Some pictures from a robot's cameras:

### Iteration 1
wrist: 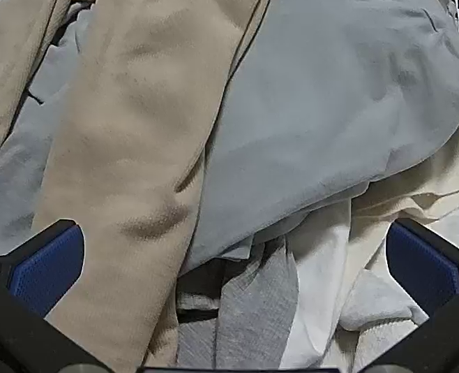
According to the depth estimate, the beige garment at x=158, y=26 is 26.0 centimetres from the camera.
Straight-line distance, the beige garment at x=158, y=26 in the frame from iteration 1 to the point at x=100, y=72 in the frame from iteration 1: 3.9 centimetres.

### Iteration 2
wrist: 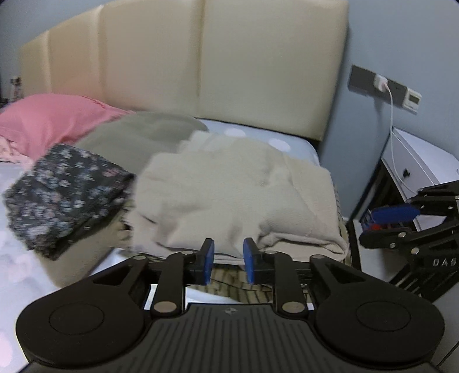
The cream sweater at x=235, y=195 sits 23.0 centimetres from the camera.
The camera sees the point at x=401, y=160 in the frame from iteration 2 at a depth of 55.0 centimetres.
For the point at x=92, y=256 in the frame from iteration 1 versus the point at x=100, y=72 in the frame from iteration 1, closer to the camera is the point at x=92, y=256 in the frame from iteration 1.
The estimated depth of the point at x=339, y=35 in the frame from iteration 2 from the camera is 47.5 centimetres.
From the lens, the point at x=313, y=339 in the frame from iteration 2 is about 4.4 centimetres away.
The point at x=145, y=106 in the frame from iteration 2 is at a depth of 80.9 centimetres.
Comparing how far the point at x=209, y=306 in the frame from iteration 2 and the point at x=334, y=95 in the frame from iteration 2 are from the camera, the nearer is the point at x=209, y=306 in the frame from iteration 2.
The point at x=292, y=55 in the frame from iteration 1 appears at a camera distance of 27.1 centimetres.
